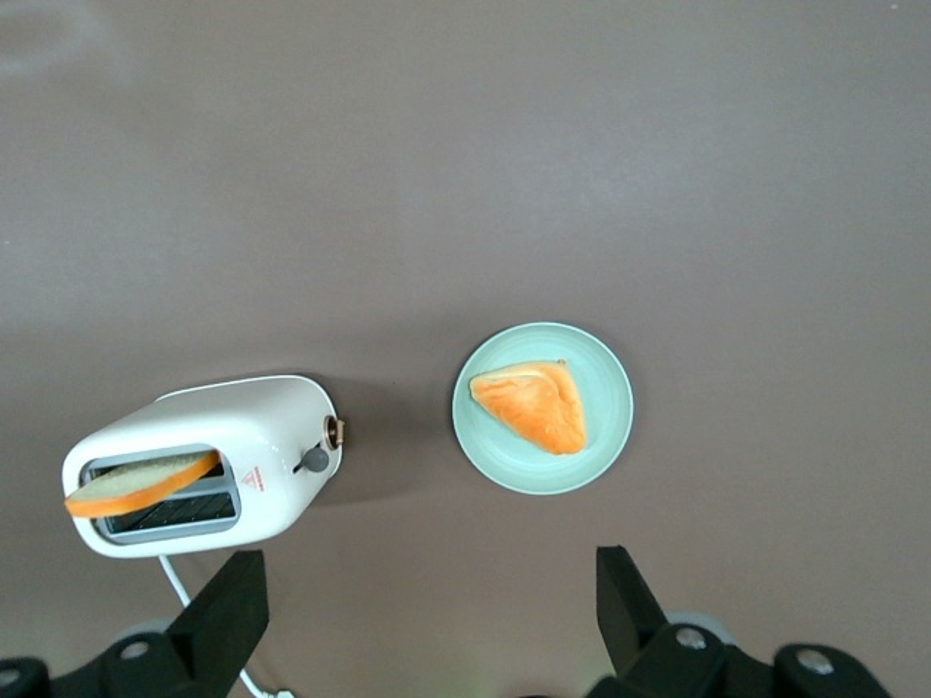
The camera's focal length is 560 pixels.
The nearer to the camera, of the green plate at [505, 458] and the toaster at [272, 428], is the toaster.
